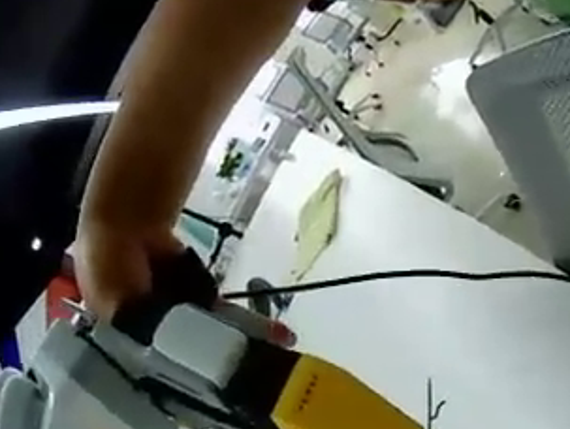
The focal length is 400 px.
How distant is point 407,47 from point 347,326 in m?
3.972

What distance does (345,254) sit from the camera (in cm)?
71.1

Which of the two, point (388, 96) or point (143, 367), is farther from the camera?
point (388, 96)

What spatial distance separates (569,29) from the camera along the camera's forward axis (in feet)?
0.491

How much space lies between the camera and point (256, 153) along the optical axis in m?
3.538

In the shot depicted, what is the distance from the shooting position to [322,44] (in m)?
4.463

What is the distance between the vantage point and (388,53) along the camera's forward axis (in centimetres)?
440.0

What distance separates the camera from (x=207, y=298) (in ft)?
0.743

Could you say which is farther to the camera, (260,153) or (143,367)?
(260,153)

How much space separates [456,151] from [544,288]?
194.8 cm

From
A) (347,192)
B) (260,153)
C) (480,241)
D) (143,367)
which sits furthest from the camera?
(260,153)

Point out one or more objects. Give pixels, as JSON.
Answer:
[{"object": "thin wire hook", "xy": [431, 409]}]

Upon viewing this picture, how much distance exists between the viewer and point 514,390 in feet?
0.843

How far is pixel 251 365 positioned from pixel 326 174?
98.3 centimetres

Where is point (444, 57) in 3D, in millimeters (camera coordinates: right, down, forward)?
(1164, -1300, 2831)

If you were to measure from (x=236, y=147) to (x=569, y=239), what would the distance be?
3.904 metres

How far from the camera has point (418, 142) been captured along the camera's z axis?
254.0cm

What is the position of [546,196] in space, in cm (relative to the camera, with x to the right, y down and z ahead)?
(18.9, -1.9, 24.8)
